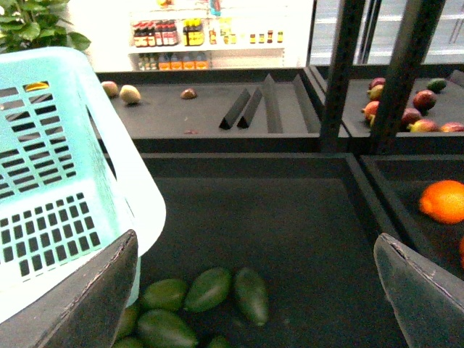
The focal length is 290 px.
in gripper frame, up/down to the avocados? down by 329 millimetres
Estimate how much forward motion is left before the fingertips come level with the avocados. approx. 243 millimetres
Is the avocados to your left, gripper-wise? yes
